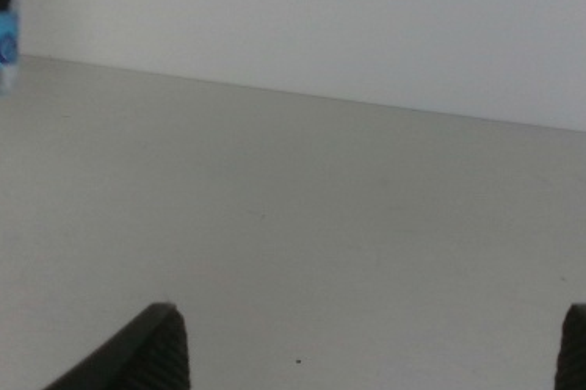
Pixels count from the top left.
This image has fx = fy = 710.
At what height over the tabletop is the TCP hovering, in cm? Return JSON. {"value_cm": 22.4}
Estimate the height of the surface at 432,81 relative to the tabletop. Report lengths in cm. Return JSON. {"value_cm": 3.9}
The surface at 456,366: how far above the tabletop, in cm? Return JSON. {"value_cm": 0.0}
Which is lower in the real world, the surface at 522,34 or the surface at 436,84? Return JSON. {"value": "surface at 436,84"}
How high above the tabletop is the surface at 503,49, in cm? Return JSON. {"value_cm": 7.8}
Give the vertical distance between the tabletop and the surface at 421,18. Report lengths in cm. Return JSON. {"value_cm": 10.1}
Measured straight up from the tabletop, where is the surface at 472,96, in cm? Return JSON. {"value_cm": 2.7}
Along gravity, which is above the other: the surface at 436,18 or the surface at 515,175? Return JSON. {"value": "surface at 436,18"}
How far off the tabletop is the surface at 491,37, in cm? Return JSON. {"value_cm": 8.9}
